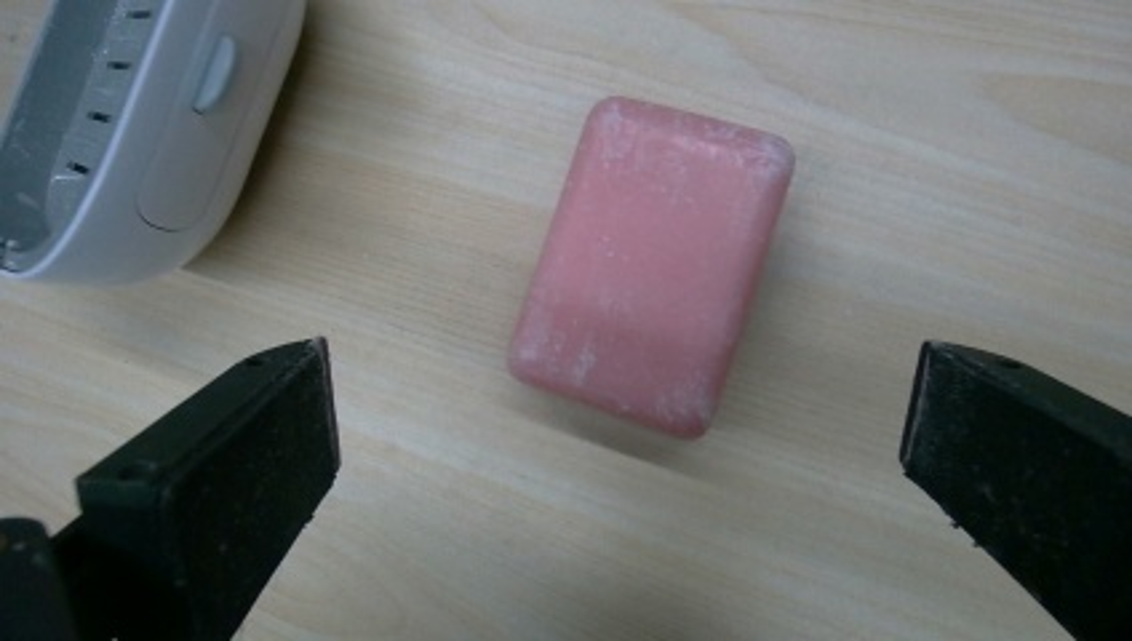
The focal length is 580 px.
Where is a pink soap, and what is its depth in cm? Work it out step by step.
Position in the image: (650, 263)
Edge pixels: (602, 406), (699, 114)
Apparent span = sqrt((699 - 602)^2 + (406 - 114)^2) = 308 px
Real span: about 7.3 cm
Distance = focal length * real span / apparent span = 580 * 7.3 / 308 = 13.7 cm
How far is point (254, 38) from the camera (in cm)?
15.2
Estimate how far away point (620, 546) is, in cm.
16.1
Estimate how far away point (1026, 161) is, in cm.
15.2
